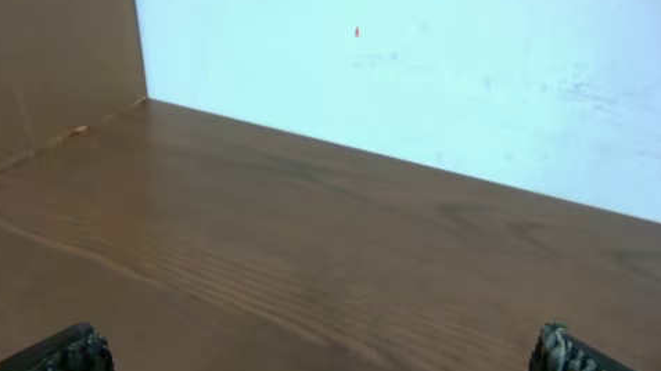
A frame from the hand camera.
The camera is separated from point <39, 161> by 22.1in.
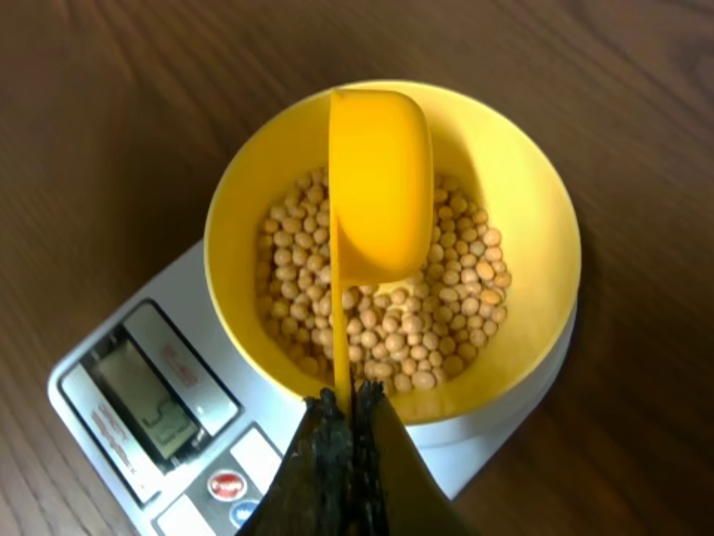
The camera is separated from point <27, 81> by 11.0in.
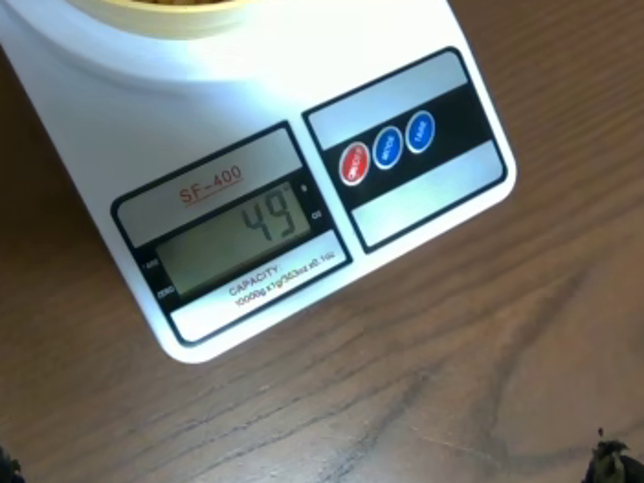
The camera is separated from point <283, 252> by 8.2in.
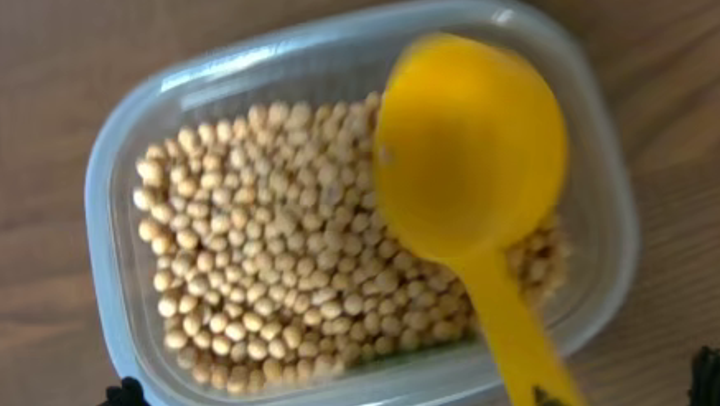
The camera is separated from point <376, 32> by 6.8in.
